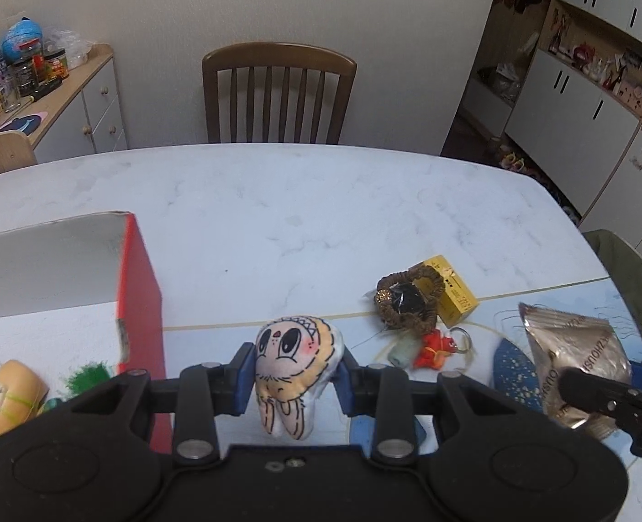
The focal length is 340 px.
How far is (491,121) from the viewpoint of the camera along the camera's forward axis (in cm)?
239.2

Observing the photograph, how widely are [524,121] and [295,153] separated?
238.1 centimetres

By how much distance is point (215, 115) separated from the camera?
3.024ft

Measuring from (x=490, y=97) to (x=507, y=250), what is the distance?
2.60 m

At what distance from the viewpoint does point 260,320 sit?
30.4cm

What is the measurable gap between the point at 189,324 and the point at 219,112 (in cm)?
86.5

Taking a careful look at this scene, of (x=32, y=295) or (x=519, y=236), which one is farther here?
(x=519, y=236)

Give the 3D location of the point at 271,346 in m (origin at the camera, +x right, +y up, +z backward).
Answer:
(-0.020, -0.035, -0.135)

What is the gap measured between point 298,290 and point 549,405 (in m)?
0.24

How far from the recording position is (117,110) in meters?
0.86

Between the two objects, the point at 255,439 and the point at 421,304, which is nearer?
the point at 255,439

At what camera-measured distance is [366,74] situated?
3.444 feet

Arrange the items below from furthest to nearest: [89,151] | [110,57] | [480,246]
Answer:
[110,57]
[89,151]
[480,246]

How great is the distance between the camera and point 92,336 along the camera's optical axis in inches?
10.02

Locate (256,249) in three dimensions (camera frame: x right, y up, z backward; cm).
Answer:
(-6.8, 1.3, -35.8)

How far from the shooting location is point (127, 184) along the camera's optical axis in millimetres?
395

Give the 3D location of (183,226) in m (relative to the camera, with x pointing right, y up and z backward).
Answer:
(-0.155, 0.039, -0.362)

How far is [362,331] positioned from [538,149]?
2429 mm

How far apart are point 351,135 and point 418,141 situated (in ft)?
0.98

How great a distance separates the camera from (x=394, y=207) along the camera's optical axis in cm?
44.2

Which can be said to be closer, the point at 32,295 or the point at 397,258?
the point at 32,295

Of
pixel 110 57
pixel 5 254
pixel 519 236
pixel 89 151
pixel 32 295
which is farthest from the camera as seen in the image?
pixel 110 57

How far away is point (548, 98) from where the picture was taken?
1770mm
